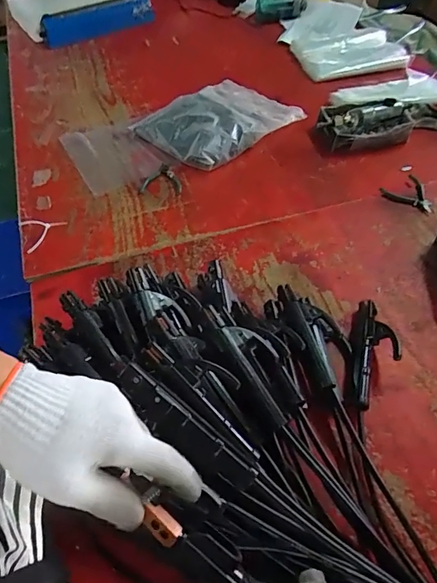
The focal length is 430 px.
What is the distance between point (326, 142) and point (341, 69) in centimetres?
35.8

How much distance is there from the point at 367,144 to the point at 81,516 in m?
0.997

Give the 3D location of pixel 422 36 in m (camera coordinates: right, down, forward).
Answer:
(0.678, -0.847, 1.476)

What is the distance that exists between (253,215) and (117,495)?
0.724 metres

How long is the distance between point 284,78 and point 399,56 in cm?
34.1

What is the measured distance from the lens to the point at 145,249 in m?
0.880

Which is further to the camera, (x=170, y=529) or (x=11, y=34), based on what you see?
(x=11, y=34)

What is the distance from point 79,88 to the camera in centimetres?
132.2

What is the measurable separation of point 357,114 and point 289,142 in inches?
6.71

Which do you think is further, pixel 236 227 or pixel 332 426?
pixel 236 227

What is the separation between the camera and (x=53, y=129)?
117.3cm

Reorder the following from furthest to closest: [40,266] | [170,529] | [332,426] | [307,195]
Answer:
[307,195], [40,266], [332,426], [170,529]

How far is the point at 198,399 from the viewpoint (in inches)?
21.20

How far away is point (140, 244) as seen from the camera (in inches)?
35.02

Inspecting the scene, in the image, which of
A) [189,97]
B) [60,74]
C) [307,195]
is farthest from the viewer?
[60,74]

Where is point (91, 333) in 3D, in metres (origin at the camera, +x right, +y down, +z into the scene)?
(-0.197, 0.066, 0.649)

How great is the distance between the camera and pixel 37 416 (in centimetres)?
28.4

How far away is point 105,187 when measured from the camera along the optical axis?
993 millimetres

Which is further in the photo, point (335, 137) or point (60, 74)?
point (60, 74)

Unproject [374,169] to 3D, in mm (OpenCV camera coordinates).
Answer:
(363, -286, 1025)

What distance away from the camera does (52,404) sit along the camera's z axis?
29.3 cm

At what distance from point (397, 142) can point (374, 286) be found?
1.548 feet

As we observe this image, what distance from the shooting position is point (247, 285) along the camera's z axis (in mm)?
816
